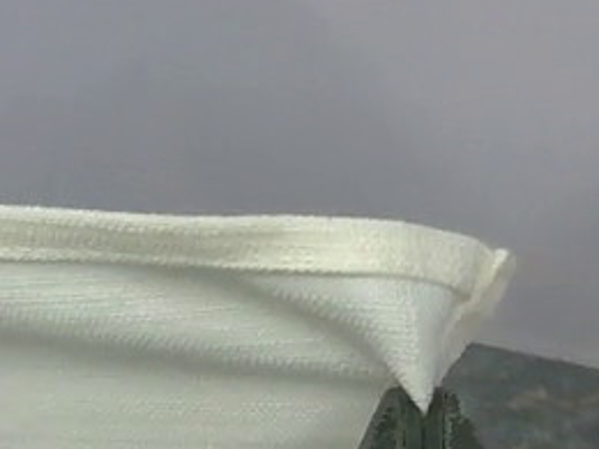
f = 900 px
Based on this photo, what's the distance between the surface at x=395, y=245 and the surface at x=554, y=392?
26.1 in.
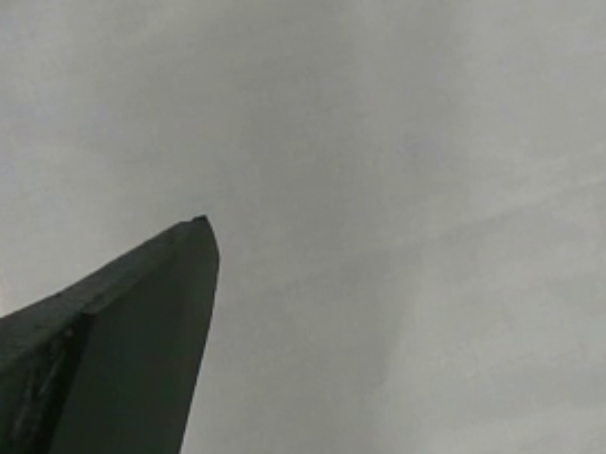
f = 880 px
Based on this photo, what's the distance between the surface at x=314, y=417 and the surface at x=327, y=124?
4.6 in.
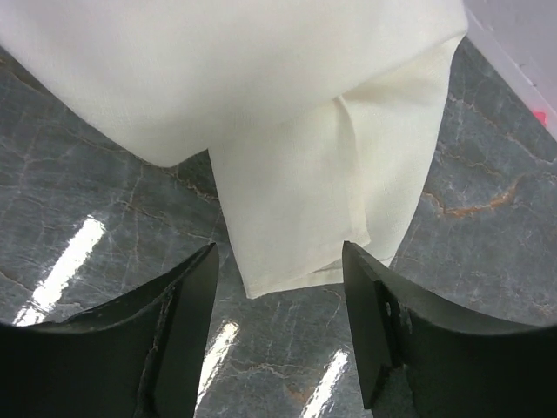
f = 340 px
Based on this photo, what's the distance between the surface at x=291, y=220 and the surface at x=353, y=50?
3.4 in.
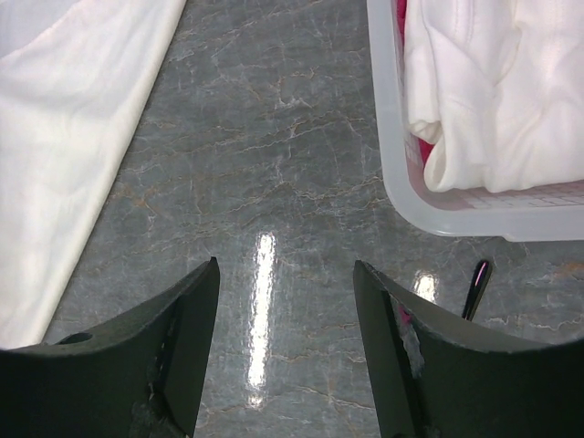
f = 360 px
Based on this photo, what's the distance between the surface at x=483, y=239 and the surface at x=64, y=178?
17.0 in.
